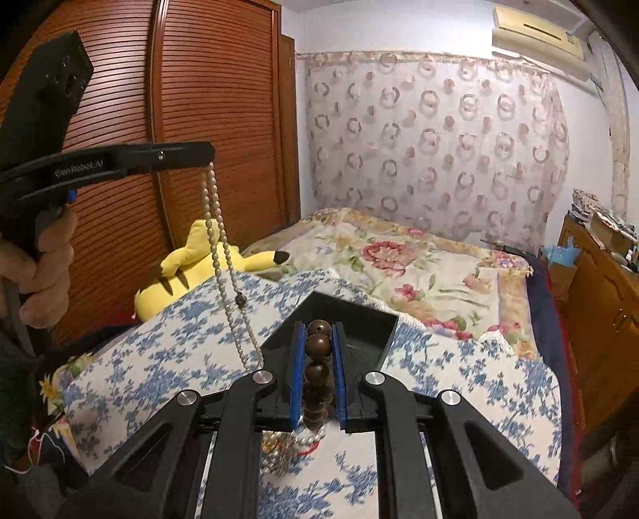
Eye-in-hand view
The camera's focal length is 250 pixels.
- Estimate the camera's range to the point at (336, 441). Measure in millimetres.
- Roughly 215 millimetres
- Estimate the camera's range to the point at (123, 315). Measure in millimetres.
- Roughly 727 millimetres
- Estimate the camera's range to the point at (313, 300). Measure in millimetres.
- Roughly 355 millimetres
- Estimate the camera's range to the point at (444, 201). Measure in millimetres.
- Roughly 1761 millimetres
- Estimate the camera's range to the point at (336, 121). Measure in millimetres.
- Roughly 1886 millimetres
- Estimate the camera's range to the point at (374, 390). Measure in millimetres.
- Roughly 73 millimetres
